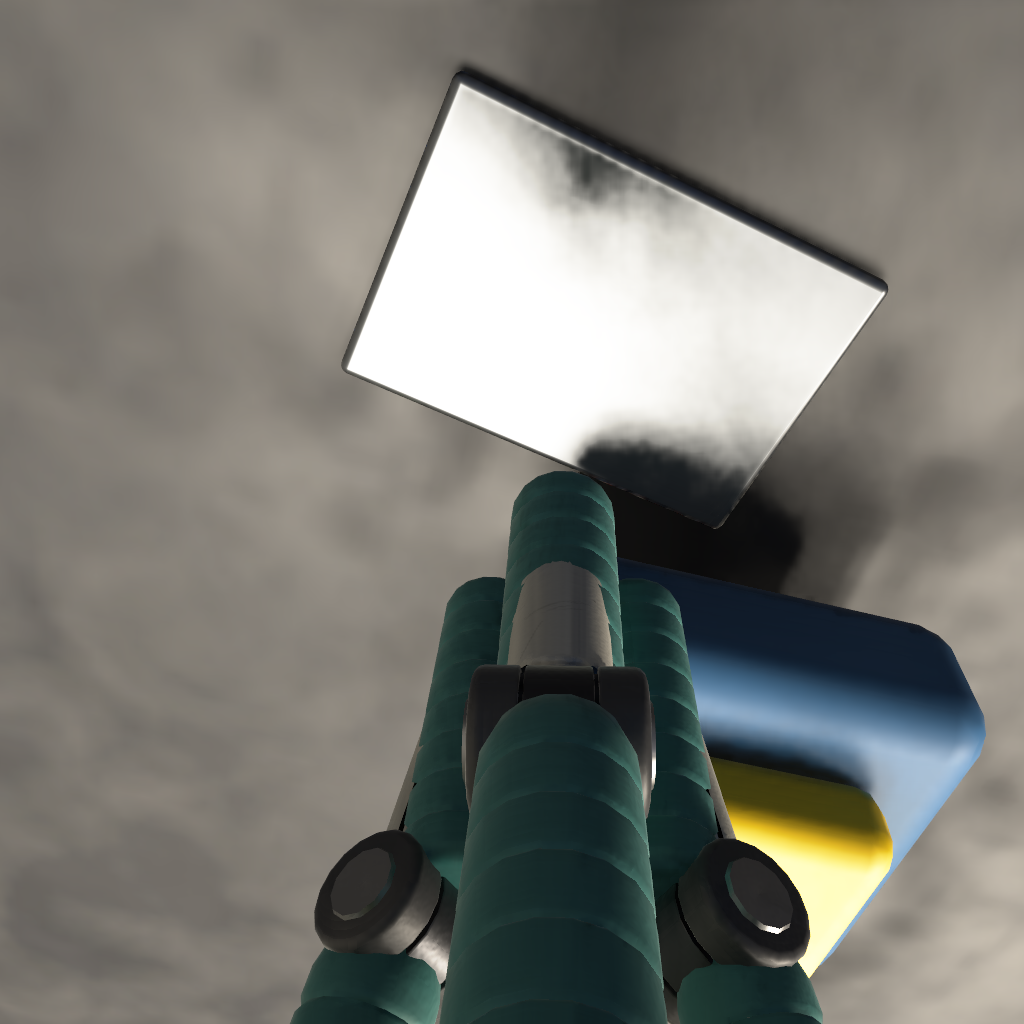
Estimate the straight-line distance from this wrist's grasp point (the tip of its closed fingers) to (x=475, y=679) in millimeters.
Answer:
46

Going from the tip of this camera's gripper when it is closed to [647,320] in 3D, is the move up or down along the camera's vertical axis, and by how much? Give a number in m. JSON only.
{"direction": "up", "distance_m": 0.057}

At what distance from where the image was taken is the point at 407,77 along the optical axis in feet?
0.62

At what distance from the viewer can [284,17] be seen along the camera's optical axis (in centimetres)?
18.6

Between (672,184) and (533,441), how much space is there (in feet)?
0.21

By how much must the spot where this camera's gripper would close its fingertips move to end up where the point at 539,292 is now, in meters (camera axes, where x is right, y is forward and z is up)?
(-0.001, 0.076, 0.063)

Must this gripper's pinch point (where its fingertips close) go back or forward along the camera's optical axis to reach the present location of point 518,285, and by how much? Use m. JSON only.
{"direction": "forward", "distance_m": 0.076}

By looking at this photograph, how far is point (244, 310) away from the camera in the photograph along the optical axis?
0.720ft

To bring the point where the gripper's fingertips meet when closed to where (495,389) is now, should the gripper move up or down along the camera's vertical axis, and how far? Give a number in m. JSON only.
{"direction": "up", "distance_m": 0.043}

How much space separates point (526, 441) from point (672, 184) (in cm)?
6.6

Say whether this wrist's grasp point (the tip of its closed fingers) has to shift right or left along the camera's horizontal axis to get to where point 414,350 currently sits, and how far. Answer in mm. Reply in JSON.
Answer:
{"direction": "left", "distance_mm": 29}

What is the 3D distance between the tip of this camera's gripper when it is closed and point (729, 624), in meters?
0.09

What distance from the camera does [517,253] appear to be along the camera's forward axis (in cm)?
20.4

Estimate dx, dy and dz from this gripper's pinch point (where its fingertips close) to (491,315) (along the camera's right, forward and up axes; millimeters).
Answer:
(-11, 80, 58)

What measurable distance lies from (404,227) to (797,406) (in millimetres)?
95

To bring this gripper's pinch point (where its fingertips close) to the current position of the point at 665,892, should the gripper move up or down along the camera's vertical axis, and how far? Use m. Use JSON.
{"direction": "down", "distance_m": 0.025}

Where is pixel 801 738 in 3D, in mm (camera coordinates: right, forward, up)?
(60, 201, -47)

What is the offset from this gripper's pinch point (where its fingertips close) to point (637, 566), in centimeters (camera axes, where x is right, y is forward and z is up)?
(2.1, 8.5, 0.3)

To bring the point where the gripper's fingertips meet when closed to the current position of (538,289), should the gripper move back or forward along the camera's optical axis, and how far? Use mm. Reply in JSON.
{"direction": "forward", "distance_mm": 76}

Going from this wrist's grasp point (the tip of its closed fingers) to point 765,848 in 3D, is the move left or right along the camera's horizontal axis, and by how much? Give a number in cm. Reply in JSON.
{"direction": "right", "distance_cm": 4.3}
